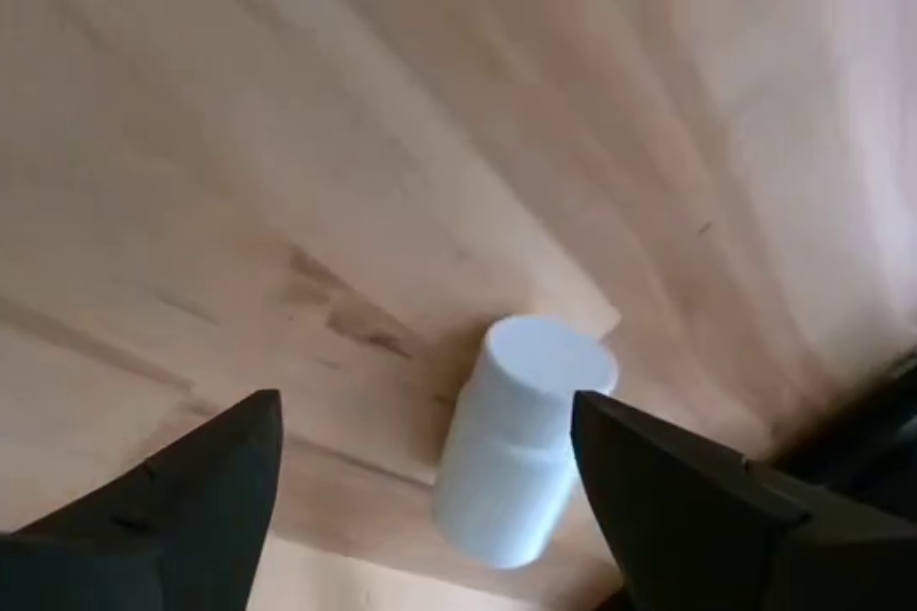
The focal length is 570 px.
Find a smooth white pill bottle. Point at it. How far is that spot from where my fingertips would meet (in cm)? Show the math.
Where the fingertips would meet: pixel (438, 411), depth ≈ 10.9 cm
Smooth white pill bottle: pixel (522, 443), depth ≈ 14.2 cm
Ahead = object depth - fingertip depth = 14.2 - 10.9 = 3.3 cm
Right of the fingertips ≈ 2.5 cm
Down from the fingertips ≈ 1.4 cm
Straight-line distance = √(ahead² + right² + down²) = √(3.3² + 2.5² + 1.4²) = 4.4 cm
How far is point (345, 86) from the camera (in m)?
0.116
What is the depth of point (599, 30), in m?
0.128
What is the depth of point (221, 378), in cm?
14.7
